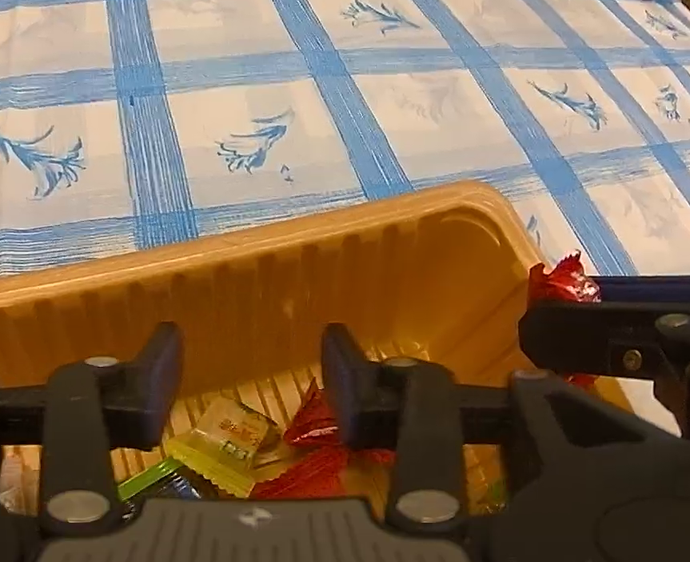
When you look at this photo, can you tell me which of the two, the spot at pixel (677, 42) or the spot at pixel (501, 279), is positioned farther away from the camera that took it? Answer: The spot at pixel (677, 42).
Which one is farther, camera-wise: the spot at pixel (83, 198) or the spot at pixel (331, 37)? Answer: The spot at pixel (331, 37).
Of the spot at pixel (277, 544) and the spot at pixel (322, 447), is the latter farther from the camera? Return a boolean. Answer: True
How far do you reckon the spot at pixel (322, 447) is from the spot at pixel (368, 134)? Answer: About 7.4 in.
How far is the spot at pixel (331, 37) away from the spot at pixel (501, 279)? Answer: About 9.1 in.
